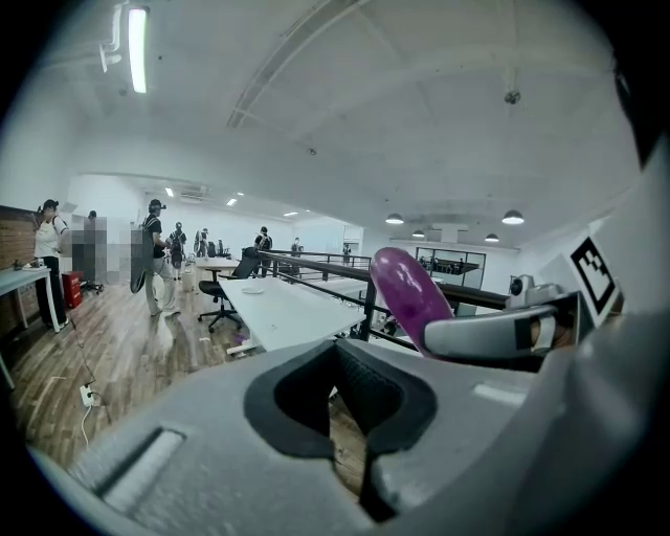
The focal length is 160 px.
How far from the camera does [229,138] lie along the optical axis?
2.196m

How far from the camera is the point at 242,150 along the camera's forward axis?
245.0cm

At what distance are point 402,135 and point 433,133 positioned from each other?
2.102ft

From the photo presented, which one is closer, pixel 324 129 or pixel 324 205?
pixel 324 129

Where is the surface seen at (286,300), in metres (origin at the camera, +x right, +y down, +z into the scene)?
(-0.339, 0.236, 1.059)

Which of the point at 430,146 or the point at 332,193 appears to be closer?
the point at 430,146

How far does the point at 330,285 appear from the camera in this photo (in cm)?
485.9

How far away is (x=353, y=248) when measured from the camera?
673.8 cm

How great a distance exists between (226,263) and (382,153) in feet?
13.402

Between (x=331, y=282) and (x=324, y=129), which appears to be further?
(x=331, y=282)

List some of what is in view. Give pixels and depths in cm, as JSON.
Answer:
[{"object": "eggplant", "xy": [411, 296], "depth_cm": 12.4}]

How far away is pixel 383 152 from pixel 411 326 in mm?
4249

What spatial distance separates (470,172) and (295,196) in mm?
4543

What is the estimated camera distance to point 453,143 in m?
2.329

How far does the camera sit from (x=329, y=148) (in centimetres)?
322.2

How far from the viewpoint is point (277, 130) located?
2.723 metres

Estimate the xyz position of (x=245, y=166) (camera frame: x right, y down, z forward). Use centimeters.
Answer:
(-180.3, -202.1, 262.5)

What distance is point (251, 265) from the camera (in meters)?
2.117
